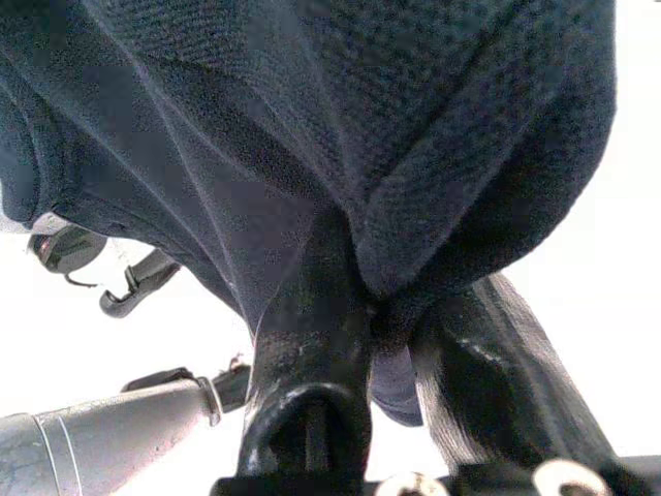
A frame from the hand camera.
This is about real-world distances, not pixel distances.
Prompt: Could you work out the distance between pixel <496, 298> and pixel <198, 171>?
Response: ~8.8 cm

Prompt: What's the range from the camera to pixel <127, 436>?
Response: ~32.5 cm

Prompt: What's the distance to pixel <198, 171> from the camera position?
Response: ~11.7 cm

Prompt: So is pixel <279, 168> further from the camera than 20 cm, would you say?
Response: Nope

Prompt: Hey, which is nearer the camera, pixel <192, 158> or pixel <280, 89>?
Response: Pixel <280, 89>

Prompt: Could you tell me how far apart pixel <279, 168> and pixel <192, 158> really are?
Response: ~3.8 cm

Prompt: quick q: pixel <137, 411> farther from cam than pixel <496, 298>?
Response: Yep

